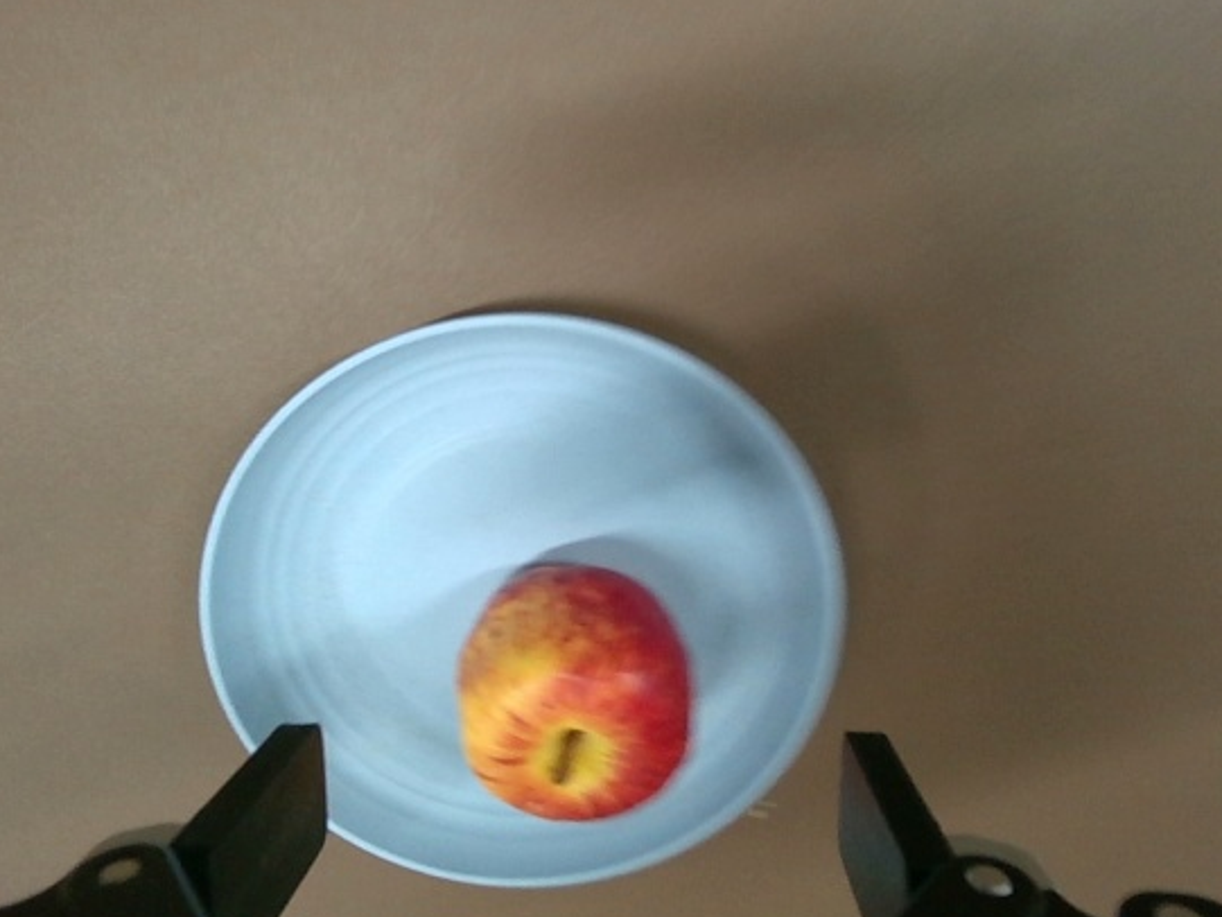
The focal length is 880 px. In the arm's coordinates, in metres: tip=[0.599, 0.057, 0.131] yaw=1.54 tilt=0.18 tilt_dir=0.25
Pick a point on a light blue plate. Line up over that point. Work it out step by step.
Light blue plate: pixel (409, 493)
Going straight down, the gripper lands at: (587, 584)
Gap right in the picture ~ -0.057 m
Gap up in the picture ~ 0.020 m
Picture right, in the arm's axes = (cos(yaw), sin(yaw)) = (cos(1.54), sin(1.54)) = (0.031, 1.000)
Picture up, in the arm's axes = (-sin(yaw), cos(yaw)) = (-1.000, 0.031)
Move = gap right * picture right + gap up * picture up = -0.057 * (0.031, 1.000) + 0.020 * (-1.000, 0.031) = (-0.022, -0.056) m
Goal = tip + move = (0.599, 0.057) + (-0.022, -0.056) = (0.577, 0.001) m
Length of the move = sqrt((-0.022)**2 + (-0.056)**2) = 0.060 m
Lined up to begin with (within 0.02 m)? 0.060 >= 0.02, so no
